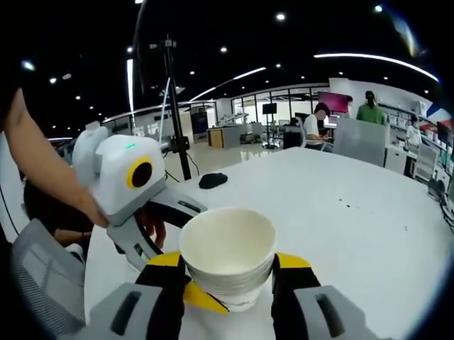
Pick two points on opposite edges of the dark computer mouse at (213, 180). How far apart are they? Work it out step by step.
True span ≈ 9.3 cm
Edge pixels: (199, 182), (226, 179)
Apparent span = sqrt((226 - 199)^2 + (182 - 179)^2) = 27 px
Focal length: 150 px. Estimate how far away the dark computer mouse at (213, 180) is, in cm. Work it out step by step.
Depth = focal length * true span / apparent span = 150 * 9.3 / 27 = 51.7 cm
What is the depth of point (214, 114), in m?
5.668
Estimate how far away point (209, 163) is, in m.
3.698
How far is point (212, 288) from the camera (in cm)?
8.0
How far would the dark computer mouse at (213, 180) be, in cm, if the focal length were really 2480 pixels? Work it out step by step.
Depth = focal length * true span / apparent span = 2480 * 9.3 / 27 = 854.2 cm
